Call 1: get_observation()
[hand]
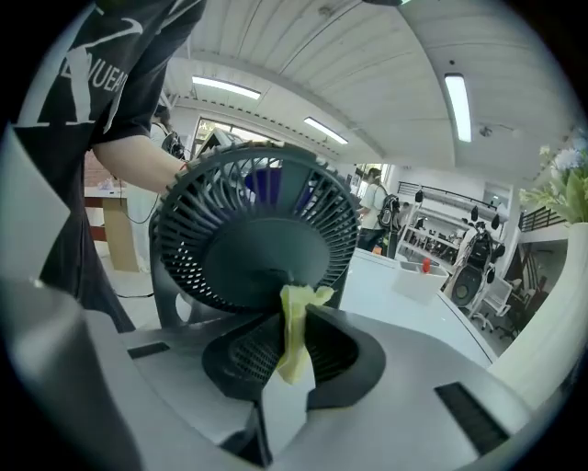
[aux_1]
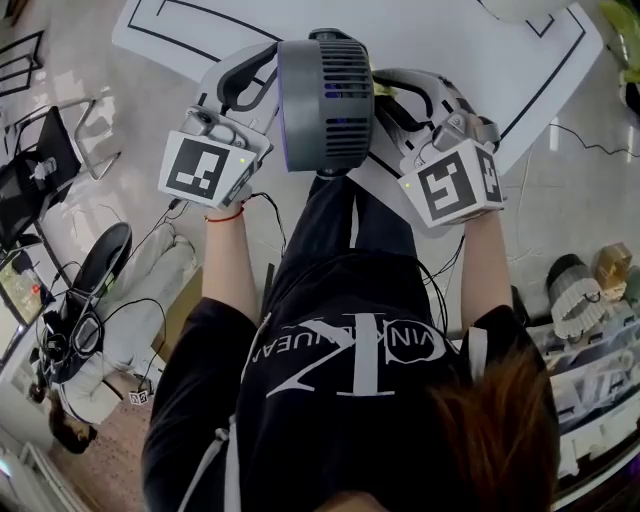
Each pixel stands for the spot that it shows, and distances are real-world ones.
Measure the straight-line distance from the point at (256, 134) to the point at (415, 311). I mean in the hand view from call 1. Approximately 4.85 m
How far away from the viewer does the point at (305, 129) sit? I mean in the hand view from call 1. Approximately 3.35 m
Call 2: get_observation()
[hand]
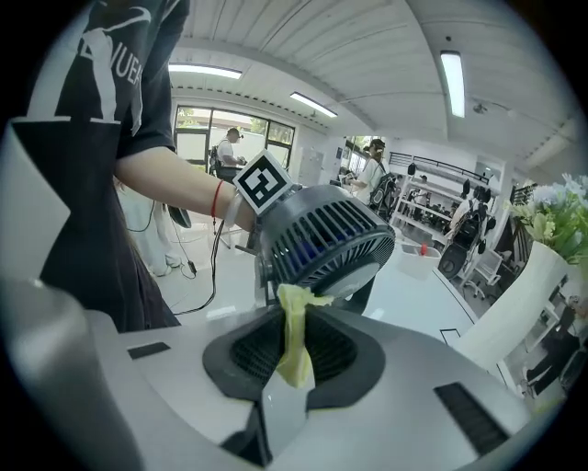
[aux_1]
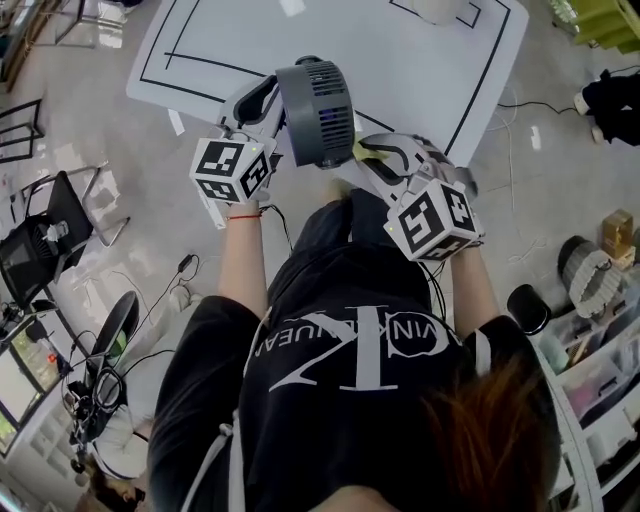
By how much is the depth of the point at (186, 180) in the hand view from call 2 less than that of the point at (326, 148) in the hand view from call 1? 4.16 m
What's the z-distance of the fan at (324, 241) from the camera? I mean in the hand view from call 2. Approximately 0.10 m
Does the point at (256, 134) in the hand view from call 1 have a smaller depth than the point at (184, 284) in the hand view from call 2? No
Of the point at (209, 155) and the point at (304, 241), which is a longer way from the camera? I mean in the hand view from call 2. The point at (209, 155)
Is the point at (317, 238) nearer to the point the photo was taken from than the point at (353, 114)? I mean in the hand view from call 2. Yes
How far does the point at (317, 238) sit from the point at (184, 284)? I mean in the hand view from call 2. Approximately 1.78 m
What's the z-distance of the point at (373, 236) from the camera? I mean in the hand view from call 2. Approximately 0.10 m
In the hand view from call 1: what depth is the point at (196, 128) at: Approximately 2.59 m
